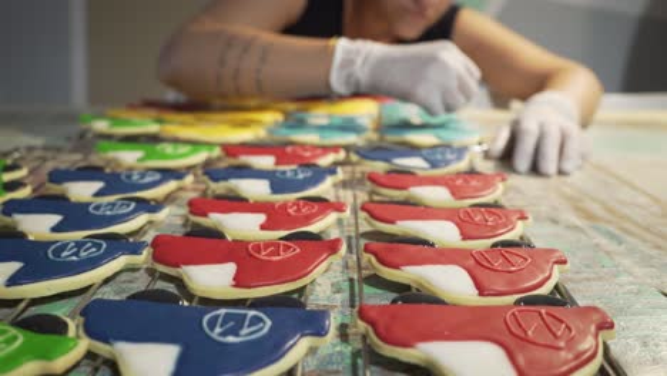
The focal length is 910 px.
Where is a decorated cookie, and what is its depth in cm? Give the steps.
Pixel: (469, 271)
Opposite edges: (365, 258), (557, 277)
Size in pixels = √((557 − 365)² + (277 − 258)²) = 193 px
True size ≈ 10.9 cm
Depth = focal length × true size / size in pixels = 910 × 10.9 / 193 = 51.4 cm
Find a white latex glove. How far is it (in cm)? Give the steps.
Pixel: (406, 73)
Opposite edges: (332, 63), (478, 81)
Size in pixels = √((478 − 332)² + (81 − 63)²) = 147 px
True size ≈ 13.7 cm
Depth = focal length × true size / size in pixels = 910 × 13.7 / 147 = 84.8 cm
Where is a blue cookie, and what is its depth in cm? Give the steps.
Pixel: (116, 184)
Opposite edges: (49, 183), (191, 180)
Size in pixels = √((191 − 49)² + (183 − 180)²) = 142 px
True size ≈ 9.9 cm
Depth = focal length × true size / size in pixels = 910 × 9.9 / 142 = 63.4 cm
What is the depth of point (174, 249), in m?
0.53
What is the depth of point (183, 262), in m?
0.52
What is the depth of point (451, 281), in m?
0.51
